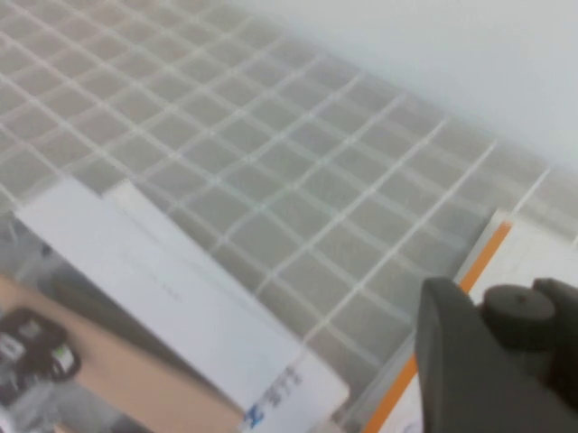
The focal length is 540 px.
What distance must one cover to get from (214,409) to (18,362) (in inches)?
4.28

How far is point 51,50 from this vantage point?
54.7 centimetres

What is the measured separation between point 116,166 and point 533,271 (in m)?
0.32

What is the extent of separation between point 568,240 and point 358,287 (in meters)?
0.16

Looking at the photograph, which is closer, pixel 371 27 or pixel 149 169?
pixel 149 169

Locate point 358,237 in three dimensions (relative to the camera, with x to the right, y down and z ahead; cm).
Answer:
(5.6, 1.1, 39.7)

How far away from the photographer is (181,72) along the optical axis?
52.7cm

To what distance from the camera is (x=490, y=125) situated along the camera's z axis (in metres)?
0.48

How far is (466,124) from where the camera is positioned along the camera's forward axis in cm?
48.9

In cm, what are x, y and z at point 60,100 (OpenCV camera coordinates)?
(-20.0, -11.0, 49.6)

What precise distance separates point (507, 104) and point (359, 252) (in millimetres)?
191

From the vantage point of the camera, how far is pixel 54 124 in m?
0.47

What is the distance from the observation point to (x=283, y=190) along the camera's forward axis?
1.400ft

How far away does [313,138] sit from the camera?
1.541ft

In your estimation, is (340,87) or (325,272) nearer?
(325,272)

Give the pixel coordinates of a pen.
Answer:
(519,306)

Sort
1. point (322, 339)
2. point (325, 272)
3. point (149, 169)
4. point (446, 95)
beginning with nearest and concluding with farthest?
1. point (322, 339)
2. point (325, 272)
3. point (149, 169)
4. point (446, 95)

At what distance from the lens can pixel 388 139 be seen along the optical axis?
1.548 feet
